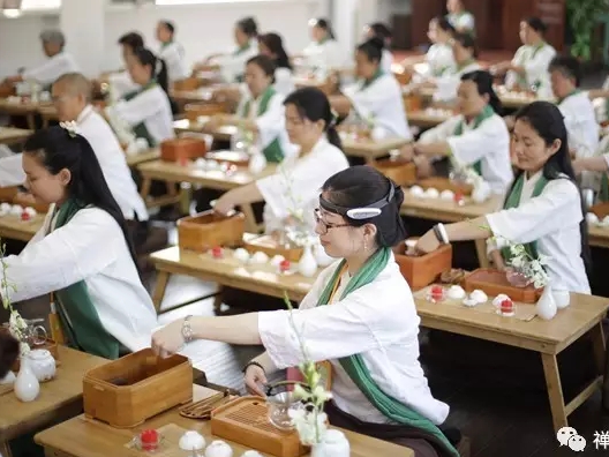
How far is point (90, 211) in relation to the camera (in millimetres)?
3511

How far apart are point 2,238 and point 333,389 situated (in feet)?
11.7

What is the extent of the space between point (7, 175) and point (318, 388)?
359 cm

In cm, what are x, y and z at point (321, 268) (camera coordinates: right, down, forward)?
(7, 17, 440)

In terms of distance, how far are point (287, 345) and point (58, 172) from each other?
3.89 feet

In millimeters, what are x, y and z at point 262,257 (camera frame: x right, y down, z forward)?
(-184, 129, 4551)

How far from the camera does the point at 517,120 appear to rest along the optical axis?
4.15 meters

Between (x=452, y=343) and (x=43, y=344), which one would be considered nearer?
(x=43, y=344)

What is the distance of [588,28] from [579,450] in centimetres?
1031

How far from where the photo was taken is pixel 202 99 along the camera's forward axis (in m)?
9.62

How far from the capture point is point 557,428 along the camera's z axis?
3868 mm

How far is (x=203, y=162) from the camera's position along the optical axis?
637cm

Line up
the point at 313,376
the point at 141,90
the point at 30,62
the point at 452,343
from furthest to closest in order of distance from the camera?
the point at 30,62 → the point at 141,90 → the point at 452,343 → the point at 313,376

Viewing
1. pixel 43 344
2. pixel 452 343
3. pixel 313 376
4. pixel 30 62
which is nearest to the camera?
pixel 313 376

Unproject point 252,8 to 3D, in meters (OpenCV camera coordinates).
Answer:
(-0.66, -2.78, 13.12)

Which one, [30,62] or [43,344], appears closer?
[43,344]

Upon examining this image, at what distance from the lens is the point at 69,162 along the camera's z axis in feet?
11.4

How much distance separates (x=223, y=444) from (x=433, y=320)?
1.52 meters

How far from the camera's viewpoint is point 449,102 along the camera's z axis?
30.2 ft

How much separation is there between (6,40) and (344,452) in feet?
29.9

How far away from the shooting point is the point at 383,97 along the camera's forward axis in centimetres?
781

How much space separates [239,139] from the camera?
23.9 feet

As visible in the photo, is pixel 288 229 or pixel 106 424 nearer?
pixel 106 424
